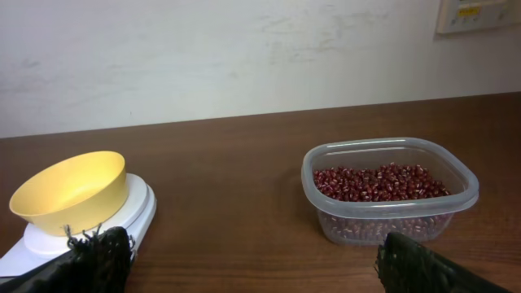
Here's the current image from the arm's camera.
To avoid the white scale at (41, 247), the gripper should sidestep right.
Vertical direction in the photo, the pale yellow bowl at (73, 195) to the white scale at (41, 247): down.
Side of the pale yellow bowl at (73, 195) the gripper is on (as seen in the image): right
